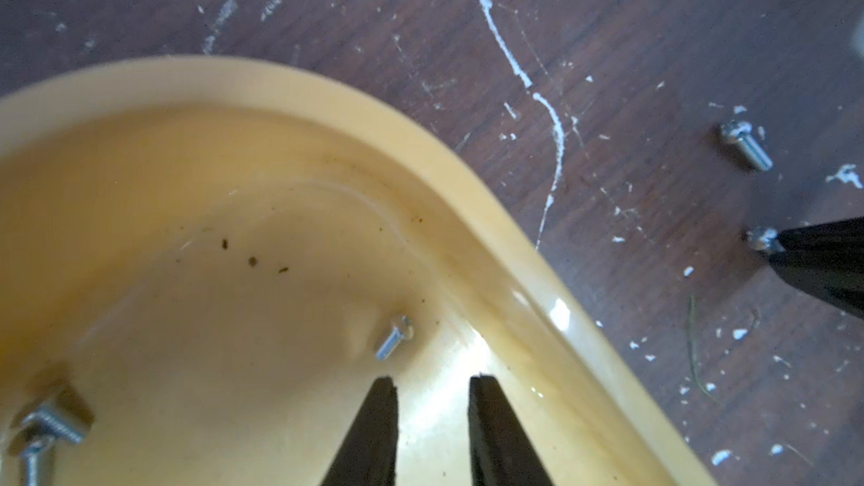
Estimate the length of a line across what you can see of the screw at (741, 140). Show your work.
Real span ≈ 2.0 cm
Opposite edges: (730, 120), (758, 170)
Span in pixels = √((758 − 730)² + (170 − 120)²) = 57 px
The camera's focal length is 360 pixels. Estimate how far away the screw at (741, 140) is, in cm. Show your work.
Depth = focal length × real span / span in pixels = 360 × 2.0 / 57 = 12.6 cm
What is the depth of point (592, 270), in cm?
12.8
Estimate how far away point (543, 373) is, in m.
0.124
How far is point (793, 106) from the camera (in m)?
0.138
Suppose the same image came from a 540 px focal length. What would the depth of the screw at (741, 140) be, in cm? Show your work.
Depth = focal length × real span / span in pixels = 540 × 2.0 / 57 = 18.9 cm
